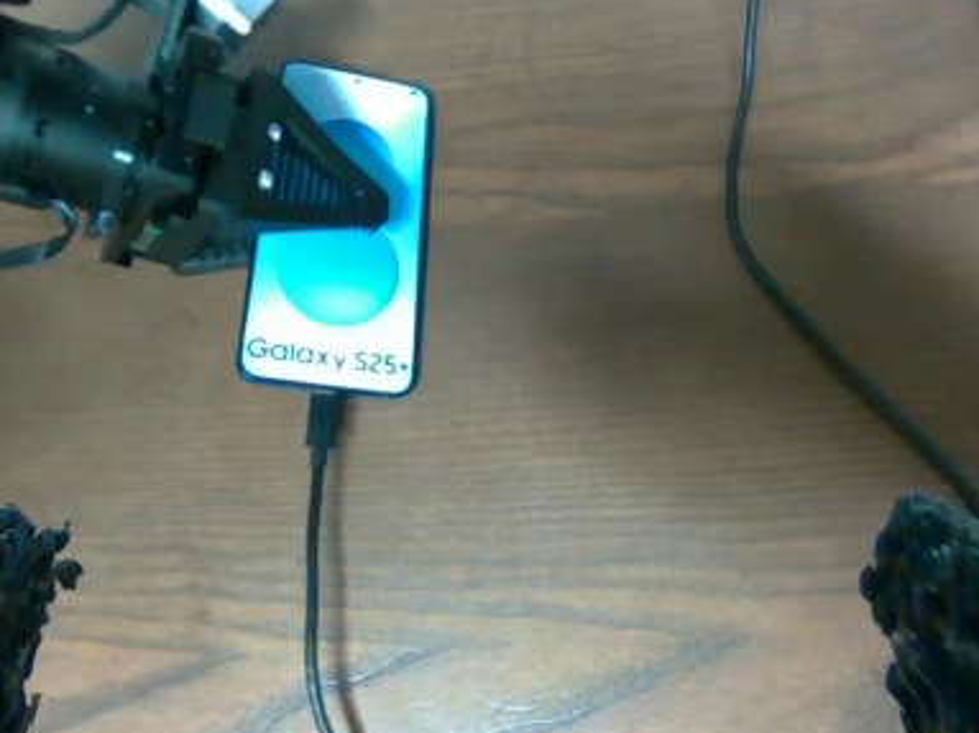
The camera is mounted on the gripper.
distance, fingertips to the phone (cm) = 28.2
